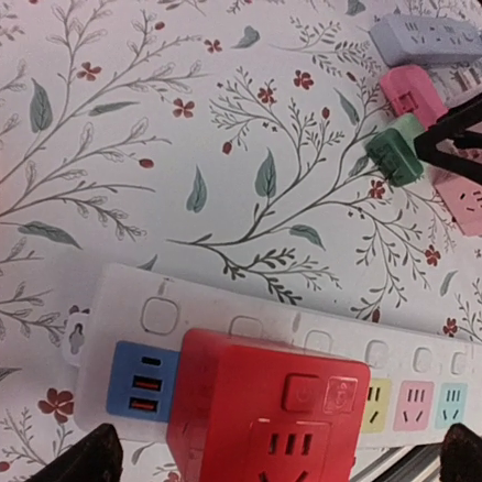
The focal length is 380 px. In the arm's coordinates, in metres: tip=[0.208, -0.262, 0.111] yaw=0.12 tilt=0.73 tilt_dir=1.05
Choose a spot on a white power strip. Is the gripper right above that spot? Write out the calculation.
White power strip: at (431, 384)
Spot straight below the gripper: (250, 431)
Offset right in the picture: about 0.157 m
Offset up in the picture: about -0.015 m (measured parallel to the ground, though from here the point appears above the landing spot)
Picture right, in the arm's axes = (cos(yaw), sin(yaw)) = (cos(0.12), sin(0.12)) = (0.993, 0.120)
Picture up, in the arm's axes = (-sin(yaw), cos(yaw)) = (-0.120, 0.993)
Move = offset right * picture right + offset up * picture up = 0.157 * (0.993, 0.120) + (-0.015) * (-0.120, 0.993) = (0.158, 0.004) m
New position = tip + move = (0.208, -0.262) + (0.158, 0.004) = (0.366, -0.258) m
Distance to move = sqrt(0.158^2 + 0.004^2) = 0.158 m
Lined up (within 0.02 m)? 0.158 >= 0.02, so no
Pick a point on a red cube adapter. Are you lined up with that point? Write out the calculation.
Red cube adapter: at (265, 424)
Spot straight below the gripper: (250, 431)
Offset right in the picture: about 0.005 m
Offset up in the picture: about 0.001 m
Picture right, in the arm's axes = (cos(yaw), sin(yaw)) = (cos(0.12), sin(0.12)) = (0.993, 0.120)
Picture up, in the arm's axes = (-sin(yaw), cos(yaw)) = (-0.120, 0.993)
Move = offset right * picture right + offset up * picture up = 0.005 * (0.993, 0.120) + 0.001 * (-0.120, 0.993) = (0.005, 0.002) m
New position = tip + move = (0.208, -0.262) + (0.005, 0.002) = (0.213, -0.260) m
Distance to move = sqrt(0.005^2 + 0.002^2) = 0.005 m
Lined up (within 0.02 m)? 0.005 < 0.02, so yes
